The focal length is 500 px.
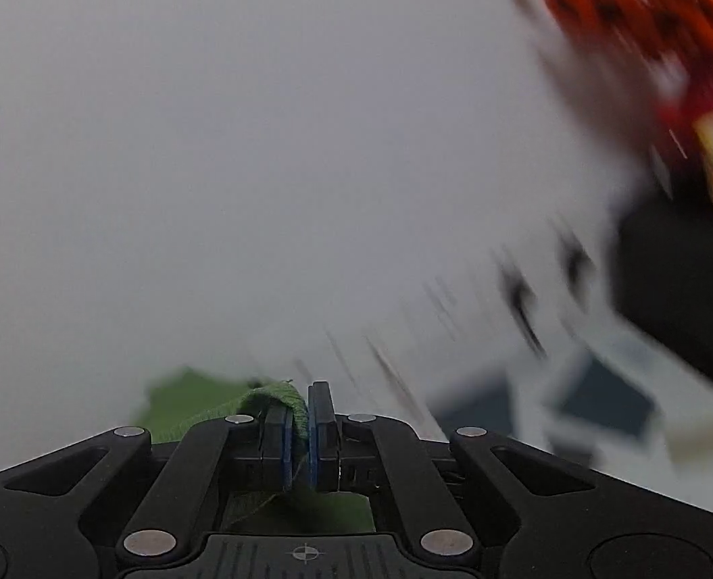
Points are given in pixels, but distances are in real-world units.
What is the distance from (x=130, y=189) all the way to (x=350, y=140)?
0.739ft

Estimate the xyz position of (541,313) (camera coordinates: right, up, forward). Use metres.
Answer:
(0.225, -0.029, 0.587)

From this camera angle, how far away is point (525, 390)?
544 mm

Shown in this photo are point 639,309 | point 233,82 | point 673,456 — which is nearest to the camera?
point 673,456

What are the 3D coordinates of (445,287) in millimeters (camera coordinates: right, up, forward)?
(98, 2, 555)

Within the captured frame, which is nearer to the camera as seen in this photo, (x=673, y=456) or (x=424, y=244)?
(x=673, y=456)

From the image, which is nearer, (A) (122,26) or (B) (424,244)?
(A) (122,26)

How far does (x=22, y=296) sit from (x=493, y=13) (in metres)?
0.597

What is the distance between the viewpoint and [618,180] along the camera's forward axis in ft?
1.811

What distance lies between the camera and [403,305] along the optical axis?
553mm

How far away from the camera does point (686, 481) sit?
34.5 cm

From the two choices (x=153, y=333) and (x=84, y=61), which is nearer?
(x=84, y=61)

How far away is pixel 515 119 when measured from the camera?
509mm

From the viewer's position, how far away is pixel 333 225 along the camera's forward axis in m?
0.512

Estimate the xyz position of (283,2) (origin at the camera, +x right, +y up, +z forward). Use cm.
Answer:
(-6.4, 27.6, 42.9)

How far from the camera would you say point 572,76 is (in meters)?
0.502

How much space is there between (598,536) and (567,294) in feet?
1.888

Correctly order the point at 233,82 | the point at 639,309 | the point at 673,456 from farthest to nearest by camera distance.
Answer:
the point at 639,309 > the point at 233,82 > the point at 673,456

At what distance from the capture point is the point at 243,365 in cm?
54.7

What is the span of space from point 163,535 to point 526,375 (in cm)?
56.0

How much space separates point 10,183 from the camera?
43.2 centimetres

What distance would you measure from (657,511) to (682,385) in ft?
1.574

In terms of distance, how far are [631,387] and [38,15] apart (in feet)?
2.367
